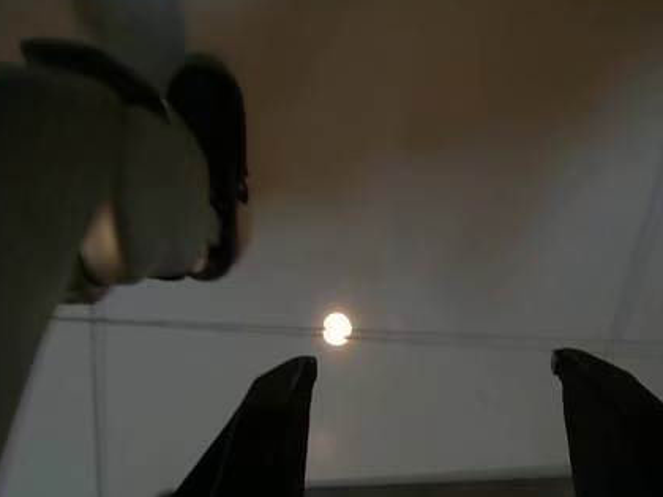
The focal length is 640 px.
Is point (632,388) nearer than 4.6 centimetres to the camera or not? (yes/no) No.
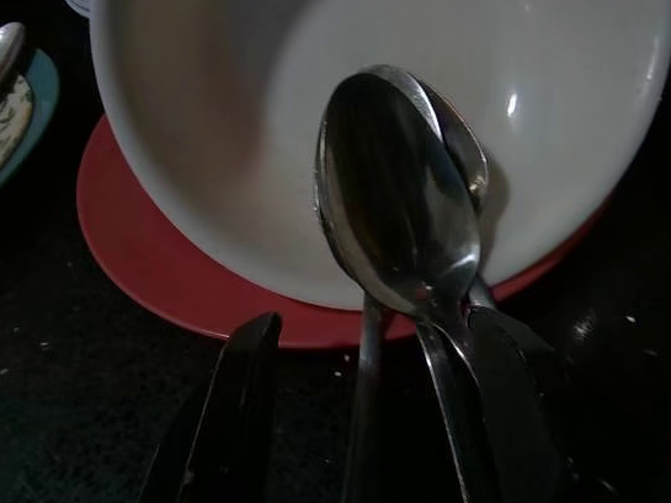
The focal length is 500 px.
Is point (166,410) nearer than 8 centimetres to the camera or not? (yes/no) No.
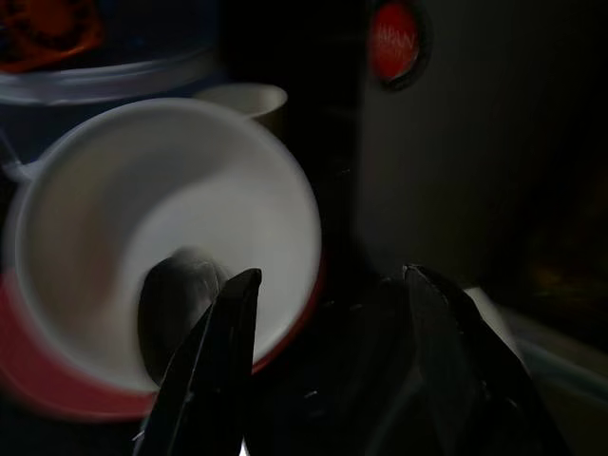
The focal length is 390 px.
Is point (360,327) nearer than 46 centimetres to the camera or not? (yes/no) Yes.
